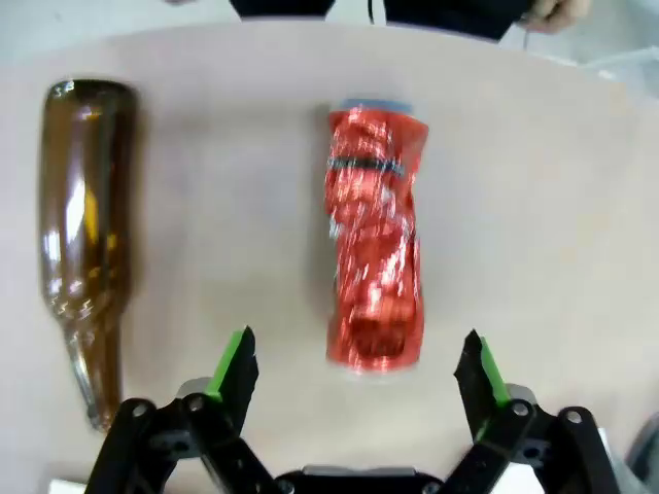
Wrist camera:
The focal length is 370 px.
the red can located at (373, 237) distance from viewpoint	0.171m
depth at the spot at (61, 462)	0.217m
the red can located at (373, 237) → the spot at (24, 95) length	0.237m
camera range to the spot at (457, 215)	0.215m
